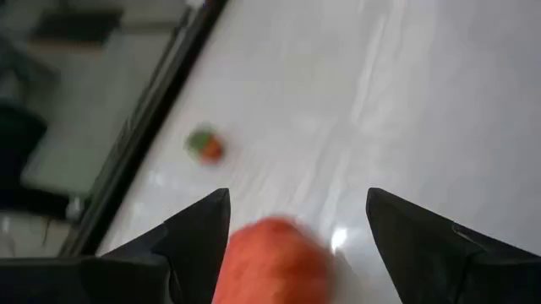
- I want to know how far the spot at (x=112, y=192) is from the camera. Measure in cm. Just the number.
= 30.8
- For the log: distance between the spot at (x=263, y=108) and the orange-red tomato at (x=270, y=262) (cm)? Just the number.
= 16.7
- In this image, which is closer: the spot at (x=264, y=69) or the orange-red tomato at (x=270, y=262)?
= orange-red tomato at (x=270, y=262)
- distance from the spot at (x=112, y=192) to the spot at (x=264, y=69) (cm)? Just the number.
= 22.1
- Looking at this photo, what's the depth of the spot at (x=425, y=203) (cm)? Just the number.
= 19.9
